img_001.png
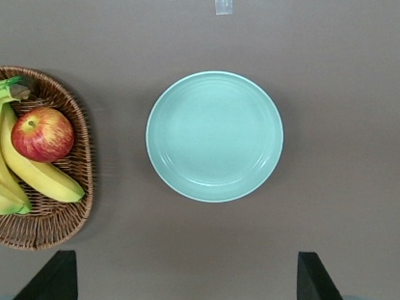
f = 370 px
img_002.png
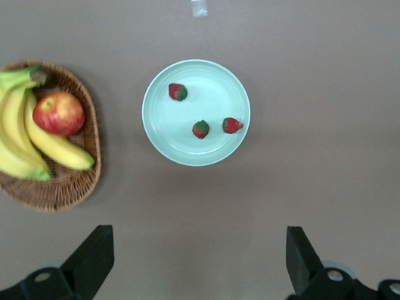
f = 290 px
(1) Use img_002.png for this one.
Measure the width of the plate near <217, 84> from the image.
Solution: Approx. 0.199 metres.
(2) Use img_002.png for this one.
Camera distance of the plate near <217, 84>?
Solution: Approx. 0.550 metres.
